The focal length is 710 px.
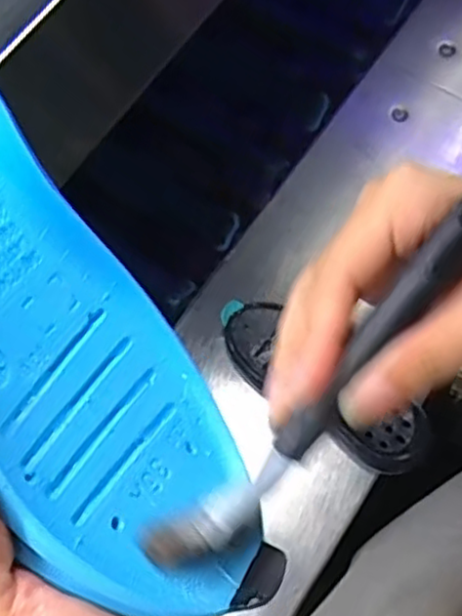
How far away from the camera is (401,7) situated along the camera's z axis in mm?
976

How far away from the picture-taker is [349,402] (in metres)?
0.218

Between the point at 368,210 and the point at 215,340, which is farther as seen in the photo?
the point at 215,340

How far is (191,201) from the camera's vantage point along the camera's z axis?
33.87 inches

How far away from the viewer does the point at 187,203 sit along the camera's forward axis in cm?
85.8

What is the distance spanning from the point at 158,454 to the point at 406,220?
4.53 inches

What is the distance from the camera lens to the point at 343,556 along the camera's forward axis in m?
0.615

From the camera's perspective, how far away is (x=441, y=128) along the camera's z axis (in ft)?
2.721

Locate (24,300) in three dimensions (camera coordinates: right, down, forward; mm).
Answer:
(-68, -2, 234)

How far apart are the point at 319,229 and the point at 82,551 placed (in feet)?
1.990

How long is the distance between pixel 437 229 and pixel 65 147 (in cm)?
68.9

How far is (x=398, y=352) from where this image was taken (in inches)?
8.49

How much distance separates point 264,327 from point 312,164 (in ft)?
0.712

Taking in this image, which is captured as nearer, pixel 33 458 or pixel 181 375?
pixel 33 458

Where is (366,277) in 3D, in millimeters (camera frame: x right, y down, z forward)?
(41, -9, 218)

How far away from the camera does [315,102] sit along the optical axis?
0.889 meters

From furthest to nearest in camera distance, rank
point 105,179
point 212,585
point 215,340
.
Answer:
point 105,179 > point 215,340 > point 212,585

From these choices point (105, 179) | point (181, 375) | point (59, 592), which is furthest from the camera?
point (105, 179)

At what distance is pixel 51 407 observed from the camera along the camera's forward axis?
0.753 ft

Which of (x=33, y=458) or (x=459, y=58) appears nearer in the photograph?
(x=33, y=458)

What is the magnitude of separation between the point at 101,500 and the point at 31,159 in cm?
11.2

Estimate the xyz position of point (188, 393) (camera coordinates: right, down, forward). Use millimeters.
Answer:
(-16, 32, 265)

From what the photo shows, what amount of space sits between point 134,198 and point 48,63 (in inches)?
6.99
